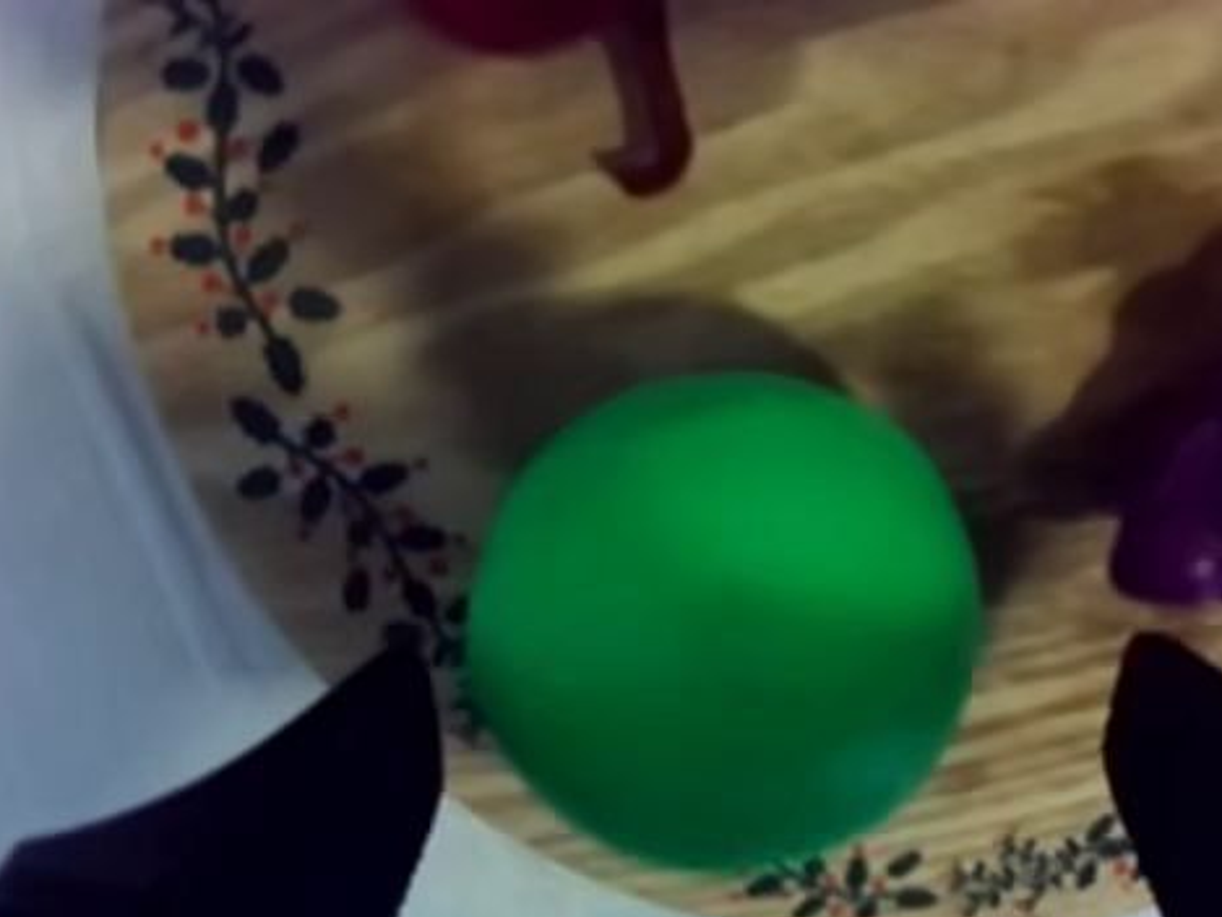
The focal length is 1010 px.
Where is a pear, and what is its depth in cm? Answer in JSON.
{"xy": [717, 587], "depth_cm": 13.0}
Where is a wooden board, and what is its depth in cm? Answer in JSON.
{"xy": [775, 220], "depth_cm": 15.5}
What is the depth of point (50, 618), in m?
0.17
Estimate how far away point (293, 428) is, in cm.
15.7
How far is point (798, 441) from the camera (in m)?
0.13
